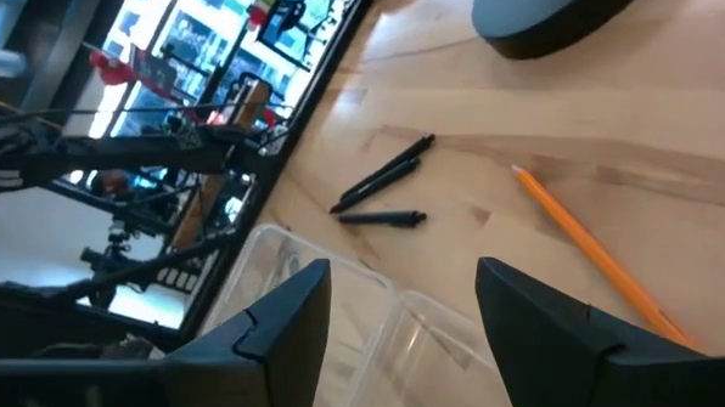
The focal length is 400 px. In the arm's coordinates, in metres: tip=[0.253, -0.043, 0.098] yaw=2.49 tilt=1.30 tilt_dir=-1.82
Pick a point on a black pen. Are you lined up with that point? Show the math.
Black pen: pixel (408, 165)
Going straight down, the gripper lands at: (628, 367)
Offset right in the image ≈ -0.105 m
Offset up in the image ≈ 0.205 m
Image right, in the arm's axes = (cos(yaw), sin(yaw)) = (cos(2.49), sin(2.49)) = (-0.795, 0.606)
Image up, in the arm's axes = (-sin(yaw), cos(yaw)) = (-0.606, -0.795)
Move = offset right × image right + offset up × image up = -0.105 × (-0.795, 0.606) + 0.205 × (-0.606, -0.795) = (-0.041, -0.227) m
Goal = tip + move = (0.253, -0.043) + (-0.041, -0.227) = (0.212, -0.270) m
Length of the move = √((-0.041)² + (-0.227)²) = 0.231 m
Lined up (within 0.02 m)? 0.231 ≥ 0.02, so no
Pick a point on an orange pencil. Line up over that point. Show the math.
Orange pencil: pixel (640, 299)
Going straight down, the gripper lands at: (628, 367)
Offset right in the image ≈ 0.016 m
Offset up in the image ≈ 0.022 m
Image right, in the arm's axes = (cos(yaw), sin(yaw)) = (cos(2.49), sin(2.49)) = (-0.795, 0.606)
Image up, in the arm's axes = (-sin(yaw), cos(yaw)) = (-0.606, -0.795)
Move = offset right × image right + offset up × image up = 0.016 × (-0.795, 0.606) + 0.022 × (-0.606, -0.795) = (-0.026, -0.008) m
Goal = tip + move = (0.253, -0.043) + (-0.026, -0.008) = (0.227, -0.051) m
Length of the move = √((-0.026)² + (-0.008)²) = 0.027 m
Lined up to begin with (within 0.02 m)? 0.027 ≥ 0.02, so no
